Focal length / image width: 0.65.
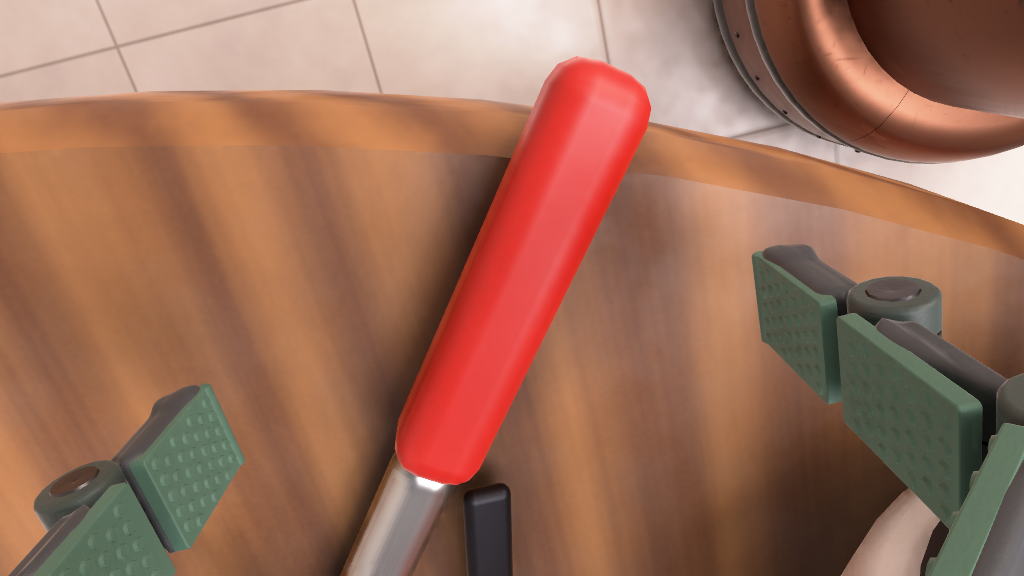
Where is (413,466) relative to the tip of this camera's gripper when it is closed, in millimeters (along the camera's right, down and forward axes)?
(-22, 34, 25)

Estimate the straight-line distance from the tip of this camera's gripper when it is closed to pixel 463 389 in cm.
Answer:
1.9

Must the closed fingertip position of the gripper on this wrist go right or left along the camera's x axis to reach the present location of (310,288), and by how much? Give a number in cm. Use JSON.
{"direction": "left", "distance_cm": 5.4}

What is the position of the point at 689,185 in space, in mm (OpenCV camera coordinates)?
(52, -30, 198)

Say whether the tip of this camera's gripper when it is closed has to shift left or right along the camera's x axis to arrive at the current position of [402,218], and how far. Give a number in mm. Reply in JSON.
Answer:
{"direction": "left", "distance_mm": 26}

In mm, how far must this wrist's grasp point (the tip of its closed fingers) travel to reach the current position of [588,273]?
51

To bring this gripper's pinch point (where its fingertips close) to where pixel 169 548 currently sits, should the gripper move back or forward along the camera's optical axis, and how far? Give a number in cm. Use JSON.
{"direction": "back", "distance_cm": 2.3}

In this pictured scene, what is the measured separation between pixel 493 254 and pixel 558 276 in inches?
0.71

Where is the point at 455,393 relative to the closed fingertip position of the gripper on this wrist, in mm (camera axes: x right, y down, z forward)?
(-9, 11, 15)

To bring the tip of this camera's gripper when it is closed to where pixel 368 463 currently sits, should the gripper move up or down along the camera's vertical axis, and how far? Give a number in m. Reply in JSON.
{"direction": "down", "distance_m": 0.041}

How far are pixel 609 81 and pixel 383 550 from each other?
0.512 feet

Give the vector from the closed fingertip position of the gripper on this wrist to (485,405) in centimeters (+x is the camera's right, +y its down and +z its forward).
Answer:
(-0.1, 1.5, 1.7)

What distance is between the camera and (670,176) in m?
0.197

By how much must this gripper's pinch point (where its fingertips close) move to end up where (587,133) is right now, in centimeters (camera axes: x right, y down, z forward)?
(2.5, -5.6, -0.9)

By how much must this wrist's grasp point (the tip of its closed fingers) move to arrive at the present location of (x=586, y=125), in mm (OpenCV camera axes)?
(24, -58, -9)

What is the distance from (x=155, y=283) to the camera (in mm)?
197

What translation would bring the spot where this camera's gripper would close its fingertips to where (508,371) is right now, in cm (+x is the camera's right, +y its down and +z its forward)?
(0.5, 0.5, 1.4)

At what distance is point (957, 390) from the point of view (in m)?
0.098

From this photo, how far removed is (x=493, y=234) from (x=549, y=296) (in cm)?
2.2

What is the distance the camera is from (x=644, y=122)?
16.6 cm
